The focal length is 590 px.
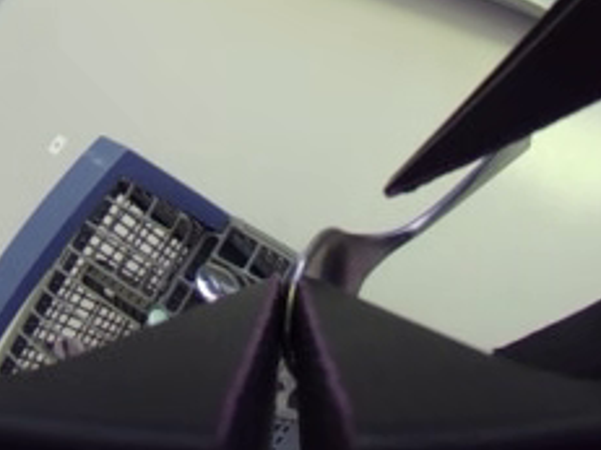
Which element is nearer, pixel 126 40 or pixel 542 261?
pixel 542 261

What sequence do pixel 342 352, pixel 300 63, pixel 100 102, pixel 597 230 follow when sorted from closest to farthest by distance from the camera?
pixel 342 352 → pixel 597 230 → pixel 300 63 → pixel 100 102

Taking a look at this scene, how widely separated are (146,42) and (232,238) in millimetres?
316

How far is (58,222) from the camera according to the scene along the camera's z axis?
196 millimetres

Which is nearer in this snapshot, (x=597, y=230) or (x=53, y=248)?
(x=53, y=248)

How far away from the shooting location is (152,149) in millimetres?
470

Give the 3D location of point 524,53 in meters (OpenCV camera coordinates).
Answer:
(0.039, -0.029, 0.094)

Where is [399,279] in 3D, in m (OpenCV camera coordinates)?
(0.063, 0.036, 0.376)

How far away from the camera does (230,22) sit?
0.502 m

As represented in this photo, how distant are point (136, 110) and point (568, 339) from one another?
430mm

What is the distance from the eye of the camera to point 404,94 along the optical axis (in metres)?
0.424

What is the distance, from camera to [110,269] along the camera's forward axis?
28.9 centimetres

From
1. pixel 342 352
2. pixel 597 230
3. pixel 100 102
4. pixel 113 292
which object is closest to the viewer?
pixel 342 352

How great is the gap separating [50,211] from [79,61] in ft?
1.304

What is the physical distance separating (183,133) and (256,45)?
0.323ft

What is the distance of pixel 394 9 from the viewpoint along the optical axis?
1.499 feet

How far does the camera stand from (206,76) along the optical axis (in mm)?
485

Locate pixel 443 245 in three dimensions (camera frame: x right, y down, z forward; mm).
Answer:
(92, 15, 375)

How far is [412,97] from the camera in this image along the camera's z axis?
42.1 cm

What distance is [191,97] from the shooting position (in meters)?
0.480

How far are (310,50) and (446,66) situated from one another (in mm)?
112

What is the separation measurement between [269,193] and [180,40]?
7.43 inches

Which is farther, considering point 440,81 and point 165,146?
point 165,146
